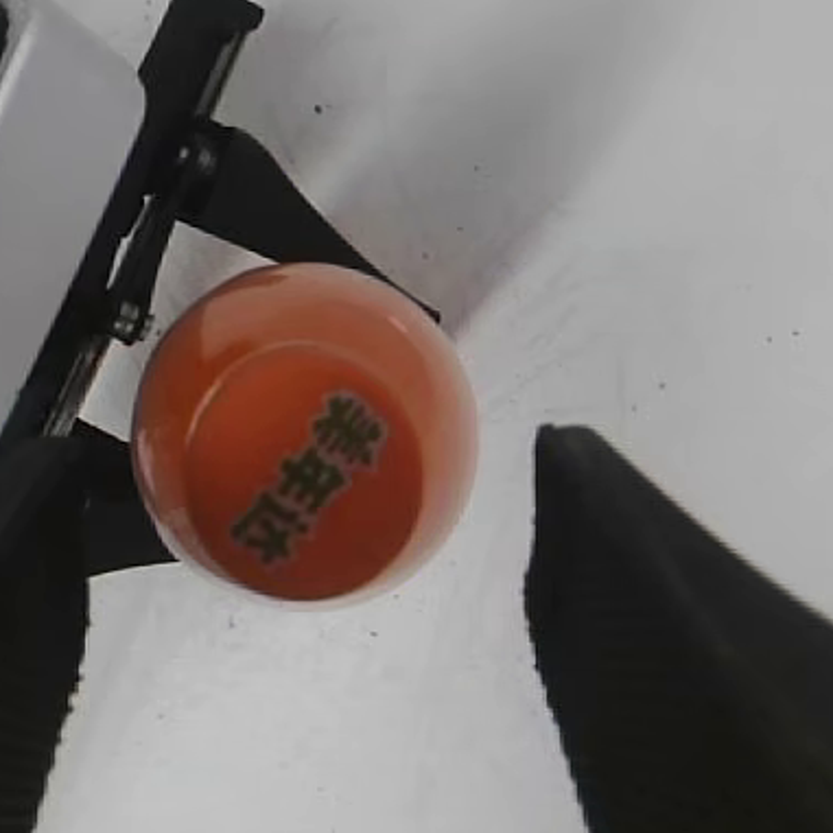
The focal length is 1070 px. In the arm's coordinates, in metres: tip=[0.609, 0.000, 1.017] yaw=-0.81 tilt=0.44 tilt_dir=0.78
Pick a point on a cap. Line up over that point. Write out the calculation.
Cap: pixel (307, 464)
Spot straight below the gripper: (310, 487)
Offset right in the picture ~ -0.001 m
Offset up in the picture ~ 0.003 m
Picture right, in the arm's axes = (cos(yaw), sin(yaw)) = (cos(-0.81), sin(-0.81)) = (0.689, -0.724)
Picture up, in the arm's axes = (-sin(yaw), cos(yaw)) = (0.724, 0.689)
Move = offset right * picture right + offset up * picture up = -0.001 * (0.689, -0.724) + 0.003 * (0.724, 0.689) = (0.001, 0.003) m
Goal = tip + move = (0.609, 0.000) + (0.001, 0.003) = (0.610, 0.003) m
Distance to move = sqrt(0.001**2 + 0.003**2) = 0.003 m
Lined up before moving (within 0.02 m)? 0.003 < 0.02, so yes
